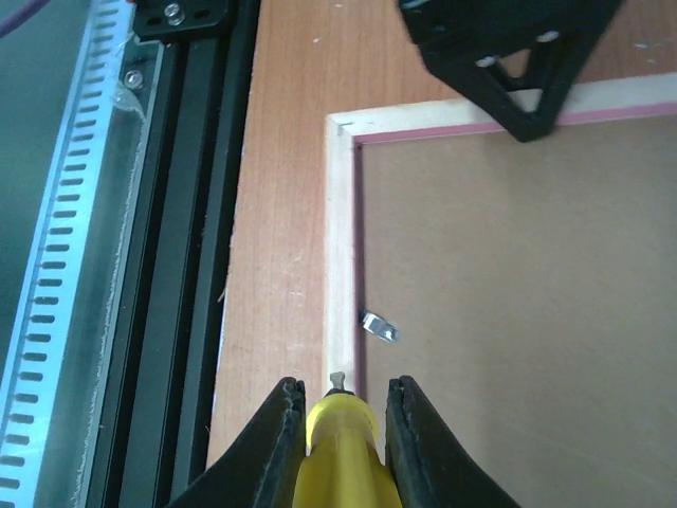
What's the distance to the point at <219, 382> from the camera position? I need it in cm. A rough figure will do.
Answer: 22 centimetres or so.
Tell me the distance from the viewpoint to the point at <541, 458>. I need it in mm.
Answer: 174 millimetres.
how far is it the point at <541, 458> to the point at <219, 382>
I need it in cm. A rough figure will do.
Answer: It's about 16 centimetres.
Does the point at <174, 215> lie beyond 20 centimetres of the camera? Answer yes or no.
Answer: Yes
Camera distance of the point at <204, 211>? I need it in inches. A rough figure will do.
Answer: 10 inches or so.
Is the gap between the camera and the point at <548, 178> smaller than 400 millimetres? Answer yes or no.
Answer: Yes
